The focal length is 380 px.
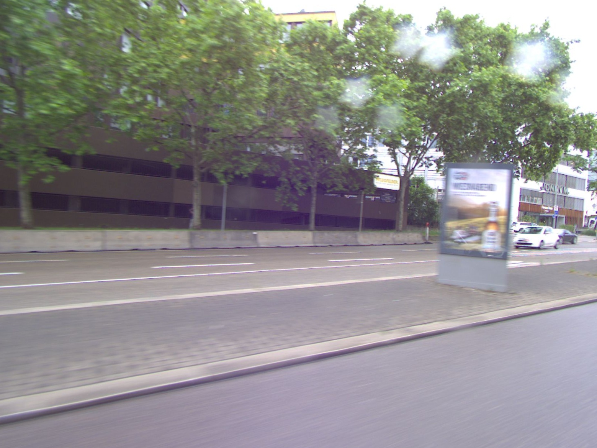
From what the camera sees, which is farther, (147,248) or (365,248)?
(365,248)

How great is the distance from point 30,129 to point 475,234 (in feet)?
65.0

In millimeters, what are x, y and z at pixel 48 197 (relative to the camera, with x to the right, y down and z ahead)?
(-26368, -2690, 39877)

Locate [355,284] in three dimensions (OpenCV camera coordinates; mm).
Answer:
(1110, 1119, 7281)

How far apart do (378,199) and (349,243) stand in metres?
14.8

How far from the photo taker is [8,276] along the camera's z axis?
796 cm

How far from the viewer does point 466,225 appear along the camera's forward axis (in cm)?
822

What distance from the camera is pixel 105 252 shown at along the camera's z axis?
1324cm

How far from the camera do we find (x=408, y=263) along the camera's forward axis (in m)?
12.0

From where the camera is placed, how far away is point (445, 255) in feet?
27.5

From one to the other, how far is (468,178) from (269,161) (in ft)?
75.3

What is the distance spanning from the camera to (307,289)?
679cm

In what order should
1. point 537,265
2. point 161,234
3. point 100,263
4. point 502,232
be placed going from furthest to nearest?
point 161,234 > point 537,265 > point 100,263 > point 502,232

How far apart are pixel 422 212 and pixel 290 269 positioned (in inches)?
1453

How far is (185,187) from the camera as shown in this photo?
26741mm

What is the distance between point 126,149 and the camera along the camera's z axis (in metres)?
24.7

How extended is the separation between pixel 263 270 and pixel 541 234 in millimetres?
22451

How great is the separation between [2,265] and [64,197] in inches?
1036

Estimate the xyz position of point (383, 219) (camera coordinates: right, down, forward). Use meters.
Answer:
(9.91, -0.51, 44.18)

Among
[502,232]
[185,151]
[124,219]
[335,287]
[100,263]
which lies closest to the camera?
[335,287]

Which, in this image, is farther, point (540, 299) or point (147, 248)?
point (147, 248)

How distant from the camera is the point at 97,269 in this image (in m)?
9.10

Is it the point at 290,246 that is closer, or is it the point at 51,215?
the point at 290,246
